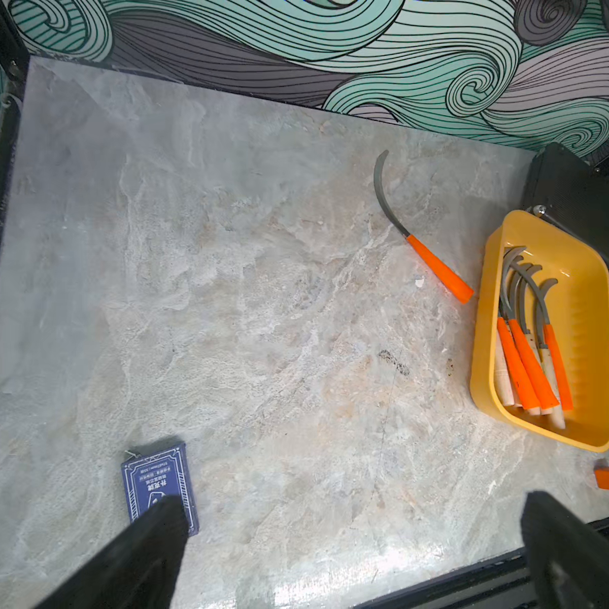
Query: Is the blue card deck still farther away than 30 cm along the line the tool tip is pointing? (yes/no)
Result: no
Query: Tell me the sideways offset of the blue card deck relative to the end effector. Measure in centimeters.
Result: left by 21.4
